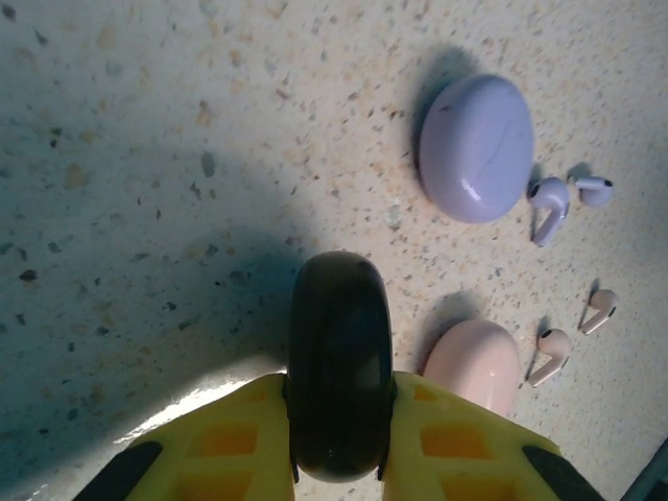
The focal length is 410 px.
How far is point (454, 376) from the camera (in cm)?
14.3
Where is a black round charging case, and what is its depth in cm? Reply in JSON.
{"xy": [339, 365], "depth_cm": 6.9}
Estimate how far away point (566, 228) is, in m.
0.22
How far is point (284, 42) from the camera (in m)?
0.10
